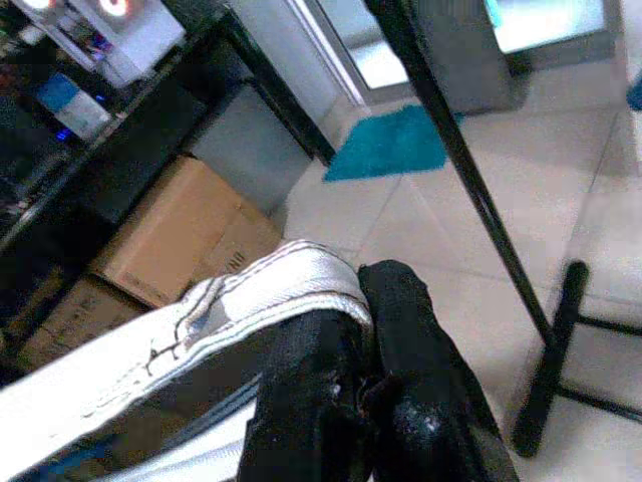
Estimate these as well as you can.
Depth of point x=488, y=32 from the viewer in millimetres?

Point x=488, y=32 has a depth from the camera of 972 mm.

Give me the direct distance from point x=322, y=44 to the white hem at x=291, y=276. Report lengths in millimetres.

Taking depth into account, point x=322, y=44 and the white hem at x=291, y=276 are 1584 mm apart.

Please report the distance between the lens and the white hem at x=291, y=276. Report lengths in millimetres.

From where the picture was taken, the white hem at x=291, y=276 is about 84 mm away.

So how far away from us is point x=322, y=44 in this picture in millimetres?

Looking through the camera, point x=322, y=44 is about 1498 mm away.

